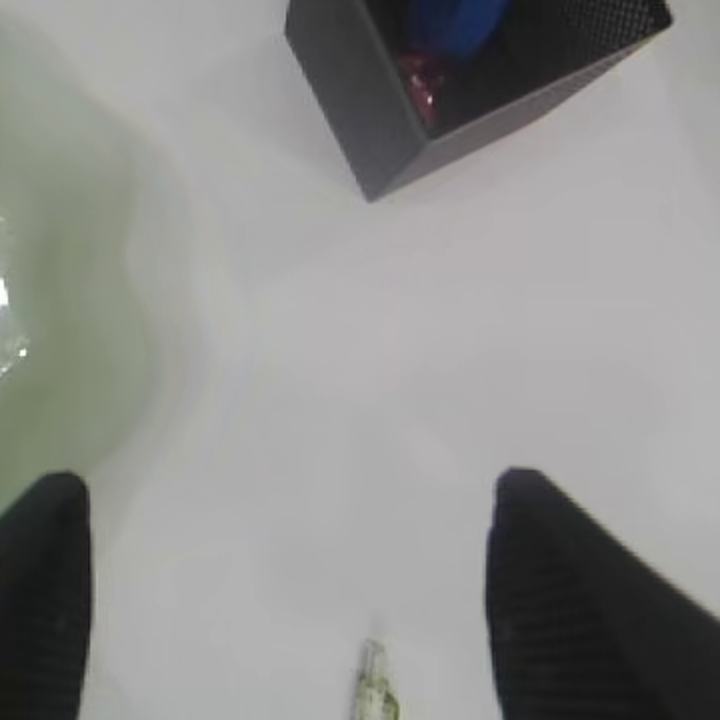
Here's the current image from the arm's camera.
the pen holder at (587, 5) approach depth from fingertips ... 18.9 cm.
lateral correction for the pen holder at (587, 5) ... Right.
